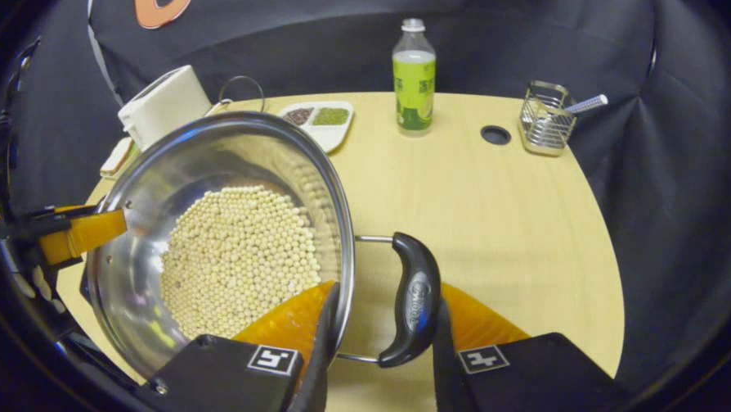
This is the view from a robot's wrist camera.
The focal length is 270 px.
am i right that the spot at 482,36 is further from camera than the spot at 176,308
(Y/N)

Y

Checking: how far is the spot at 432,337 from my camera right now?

Around 0.105 m

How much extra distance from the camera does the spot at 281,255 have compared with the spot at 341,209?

Around 0.065 m

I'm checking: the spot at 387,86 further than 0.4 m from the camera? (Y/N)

Y

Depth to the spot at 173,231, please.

Around 0.231 m

